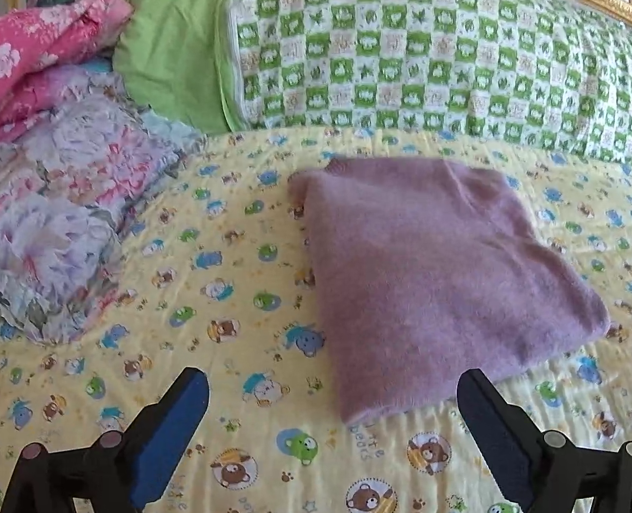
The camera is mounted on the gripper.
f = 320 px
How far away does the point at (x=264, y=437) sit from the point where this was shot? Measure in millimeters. 202
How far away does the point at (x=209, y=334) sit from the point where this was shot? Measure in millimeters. 284
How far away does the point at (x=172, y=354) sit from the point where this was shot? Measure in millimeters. 265
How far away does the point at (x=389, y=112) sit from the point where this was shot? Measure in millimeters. 524
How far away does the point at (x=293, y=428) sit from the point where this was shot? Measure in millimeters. 208
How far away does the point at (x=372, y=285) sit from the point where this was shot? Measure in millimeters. 239
